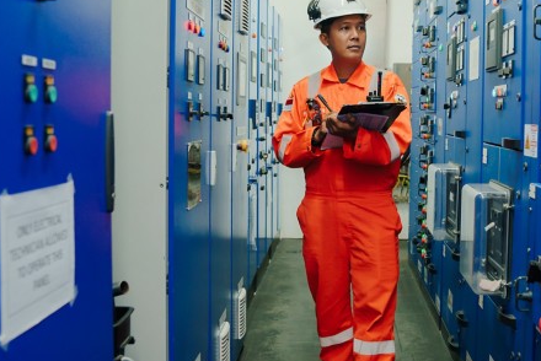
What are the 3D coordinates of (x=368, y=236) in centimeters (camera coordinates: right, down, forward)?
(48, 27, 267)

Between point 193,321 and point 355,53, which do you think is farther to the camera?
point 355,53

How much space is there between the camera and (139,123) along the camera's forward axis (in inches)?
80.9

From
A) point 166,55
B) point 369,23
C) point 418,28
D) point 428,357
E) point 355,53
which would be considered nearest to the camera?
point 166,55

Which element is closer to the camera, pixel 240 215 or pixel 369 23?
pixel 240 215

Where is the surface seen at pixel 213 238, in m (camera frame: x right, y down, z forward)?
(-0.27, 0.28, 2.77)

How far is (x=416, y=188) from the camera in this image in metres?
5.59

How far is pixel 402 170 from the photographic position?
267 inches

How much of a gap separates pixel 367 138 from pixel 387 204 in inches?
15.1

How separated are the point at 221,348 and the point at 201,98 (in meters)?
1.30

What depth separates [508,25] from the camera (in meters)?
2.35

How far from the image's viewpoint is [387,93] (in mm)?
2755

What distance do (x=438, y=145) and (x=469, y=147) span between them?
42.3 inches

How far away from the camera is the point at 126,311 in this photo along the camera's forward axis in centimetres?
183

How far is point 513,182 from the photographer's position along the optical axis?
2.33m

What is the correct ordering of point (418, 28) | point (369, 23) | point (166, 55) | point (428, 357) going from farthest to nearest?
point (369, 23) > point (418, 28) > point (428, 357) > point (166, 55)

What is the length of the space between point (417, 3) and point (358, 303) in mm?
3645

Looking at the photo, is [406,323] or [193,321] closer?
[193,321]

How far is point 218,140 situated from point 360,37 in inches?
36.1

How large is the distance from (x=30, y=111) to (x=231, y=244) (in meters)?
2.27

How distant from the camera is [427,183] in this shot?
464cm

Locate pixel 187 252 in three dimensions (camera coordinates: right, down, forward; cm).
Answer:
(-32, 28, 228)

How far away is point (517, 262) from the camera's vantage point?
2238 millimetres
